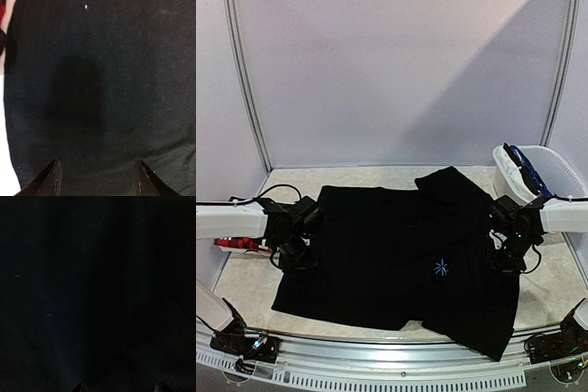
Give the 3D distance separating the spot at [59, 314] and the spot at [18, 323]. Roughly is fine.
0.04 meters.

How far does the spot at [16, 234] lie from the point of view of this shot? Roughly is fine.
0.09 meters.

please estimate depth for the spot at [99, 318]
Roughly is fine.
0.10 meters.

